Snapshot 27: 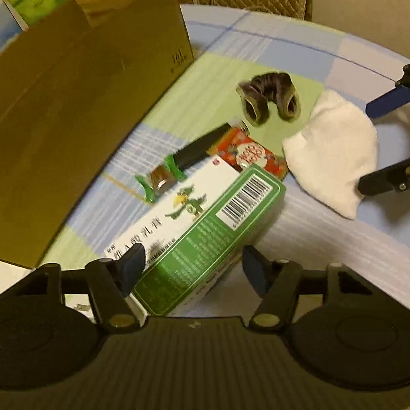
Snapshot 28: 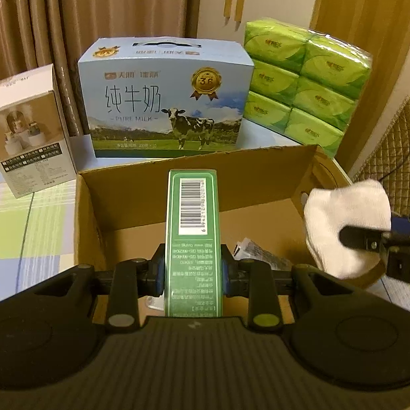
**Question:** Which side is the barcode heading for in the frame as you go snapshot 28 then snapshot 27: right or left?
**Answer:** right

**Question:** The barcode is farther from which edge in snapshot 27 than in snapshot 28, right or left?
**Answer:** left

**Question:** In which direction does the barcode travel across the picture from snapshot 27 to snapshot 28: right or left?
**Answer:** left

